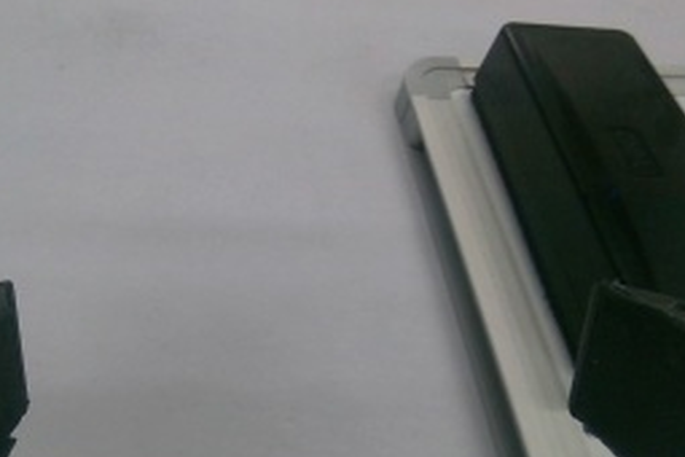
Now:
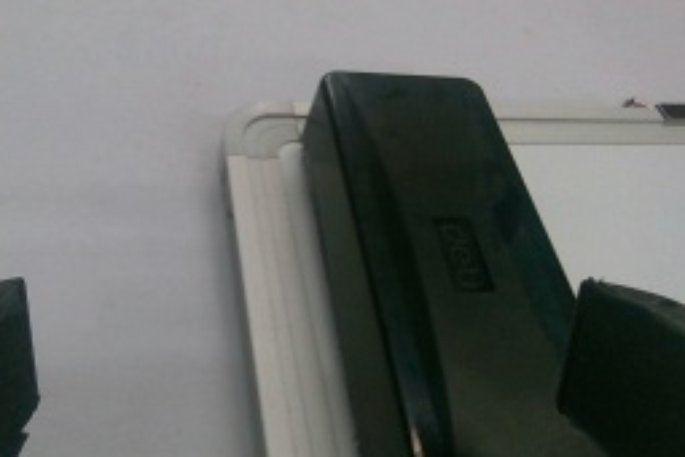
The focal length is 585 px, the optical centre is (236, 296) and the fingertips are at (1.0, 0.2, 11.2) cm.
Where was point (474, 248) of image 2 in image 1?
[644, 148]
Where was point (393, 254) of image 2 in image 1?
[580, 149]
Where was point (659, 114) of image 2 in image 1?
out of view
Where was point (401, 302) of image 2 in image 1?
[591, 182]
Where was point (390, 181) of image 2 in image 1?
[570, 98]
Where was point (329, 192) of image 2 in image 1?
[513, 110]
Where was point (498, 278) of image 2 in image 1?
[666, 168]
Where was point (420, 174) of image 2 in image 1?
[592, 96]
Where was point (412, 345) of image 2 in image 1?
[605, 212]
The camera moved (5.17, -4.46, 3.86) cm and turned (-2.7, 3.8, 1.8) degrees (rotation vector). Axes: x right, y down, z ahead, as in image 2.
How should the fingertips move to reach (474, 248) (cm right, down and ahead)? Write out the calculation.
Same point in image 1: (644, 148)
Lens distortion: small
Corrected for the turn = (644, 148) rotated by (2.7, -3.8, -1.8) degrees = (589, 113)
Shift in y = 113 - 248 = -135 px
Pixels from centre = 113 - 296 = -183 px
Depth = (focal length · move down - pixels from centre · move ahead) / shift = (585 · (-4.46) - (-183) · 3.86) / (-135) = (-2609.1 - (-706.38)) / (-135) = -1902.72 / (-135) = 14.1 cm
Right of the camera = (x - centre x) · depth / focal length = (474 - 236) · 14.1 / 585 = 5.7 cm
Down from the camera = (y - centre y) · depth / focal length = (248 - 296) · 14.1 / 585 = -1.2 cm
Offset = (right, down, depth) - fingertips = (5.7, -1.2, 14.1) - (1.0, 0.2, 11.2) = (4.7, -1.4, 2.9) cm
Would closing now pinch that exact spot? no
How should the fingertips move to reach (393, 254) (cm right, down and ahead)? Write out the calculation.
Same point in image 1: (580, 149)
Lens distortion: small
Corrected for the turn = (580, 149) rotated by (2.7, -3.8, -1.8) degrees = (529, 115)
Shift in y = 115 - 254 = -139 px
Pixels from centre = 115 - 296 = -181 px
Depth = (focal length · move down - pixels from centre · move ahead) / shift = (585 · (-4.46) - (-181) · 3.86) / (-139) = (-2609.1 - (-698.66)) / (-139) = -1910.44 / (-139) = 13.7 cm
Right of the camera = (x - centre x) · depth / focal length = (393 - 236) · 13.7 / 585 = 3.7 cm
Down from the camera = (y - centre y) · depth / focal length = (254 - 296) · 13.7 / 585 = -1.0 cm
Offset = (right, down, depth) - fingertips = (3.7, -1.0, 13.7) - (1.0, 0.2, 11.2) = (2.7, -1.2, 2.5) cm
Would closing now pinch that exact spot? no
